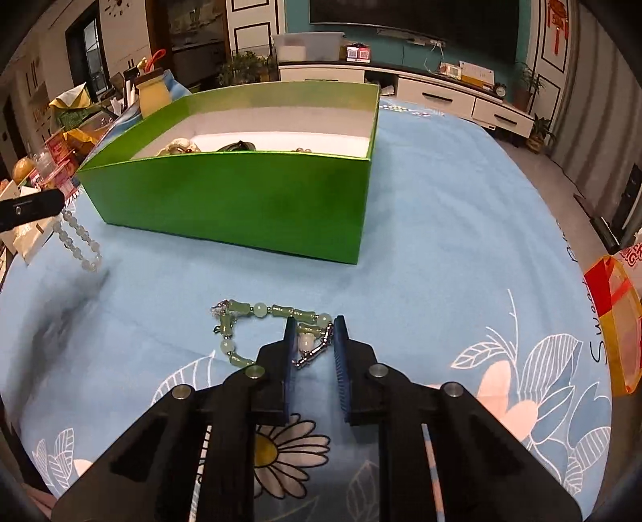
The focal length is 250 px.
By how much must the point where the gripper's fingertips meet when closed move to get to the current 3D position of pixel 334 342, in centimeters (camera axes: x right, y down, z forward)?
(0.7, 0.1, -2.0)

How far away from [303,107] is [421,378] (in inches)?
11.88

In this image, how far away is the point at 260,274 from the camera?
0.15 meters

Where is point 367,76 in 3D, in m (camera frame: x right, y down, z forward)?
(0.360, -1.324, 1.386)

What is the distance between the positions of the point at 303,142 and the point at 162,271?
21.2cm

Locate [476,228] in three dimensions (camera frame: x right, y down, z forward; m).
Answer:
(0.137, -0.028, 0.179)

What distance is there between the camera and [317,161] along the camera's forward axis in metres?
0.10

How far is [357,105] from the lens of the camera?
9.65 inches

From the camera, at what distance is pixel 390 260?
159mm

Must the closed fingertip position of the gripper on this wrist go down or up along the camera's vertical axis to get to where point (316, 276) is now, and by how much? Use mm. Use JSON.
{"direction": "up", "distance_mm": 27}

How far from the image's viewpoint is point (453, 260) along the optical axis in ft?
0.52

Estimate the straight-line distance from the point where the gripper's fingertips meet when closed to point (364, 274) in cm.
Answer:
4.6

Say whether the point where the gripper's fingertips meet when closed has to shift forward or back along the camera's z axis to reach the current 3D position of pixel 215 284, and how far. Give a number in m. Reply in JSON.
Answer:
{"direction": "forward", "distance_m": 0.021}

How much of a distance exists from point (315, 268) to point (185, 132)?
1.020 feet

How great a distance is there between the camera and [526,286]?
0.14 metres

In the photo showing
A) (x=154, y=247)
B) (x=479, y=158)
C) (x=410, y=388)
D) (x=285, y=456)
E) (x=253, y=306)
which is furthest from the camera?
(x=479, y=158)

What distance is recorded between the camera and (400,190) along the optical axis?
0.21m

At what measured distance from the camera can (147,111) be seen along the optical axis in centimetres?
33.1

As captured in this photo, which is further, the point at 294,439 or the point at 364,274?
the point at 364,274

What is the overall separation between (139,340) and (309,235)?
13.0 cm

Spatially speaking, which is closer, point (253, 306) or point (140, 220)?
point (253, 306)

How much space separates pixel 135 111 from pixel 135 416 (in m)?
0.53

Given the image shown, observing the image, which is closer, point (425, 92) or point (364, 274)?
point (364, 274)

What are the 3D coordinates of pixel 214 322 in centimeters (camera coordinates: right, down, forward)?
(-6.1, 3.6, 13.3)

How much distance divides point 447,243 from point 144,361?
0.732 feet

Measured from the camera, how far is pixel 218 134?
0.31 meters

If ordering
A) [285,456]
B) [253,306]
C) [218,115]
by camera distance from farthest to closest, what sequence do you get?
[218,115], [253,306], [285,456]
